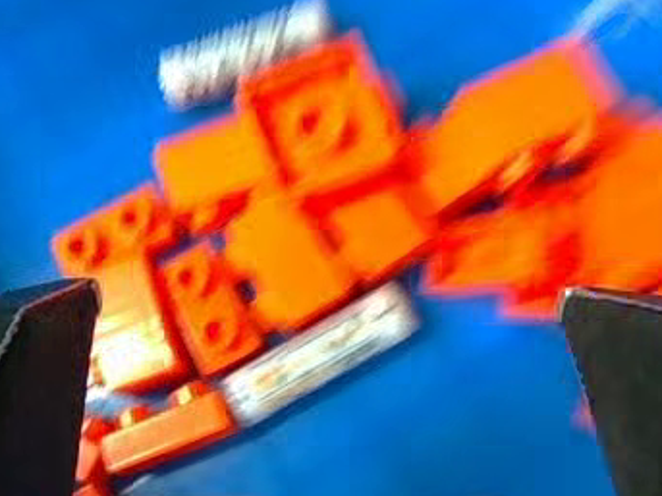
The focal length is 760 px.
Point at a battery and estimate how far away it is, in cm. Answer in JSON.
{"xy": [325, 352], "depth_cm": 17.3}
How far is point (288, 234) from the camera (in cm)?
17.9
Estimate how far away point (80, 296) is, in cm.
9.4
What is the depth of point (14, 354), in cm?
7.1
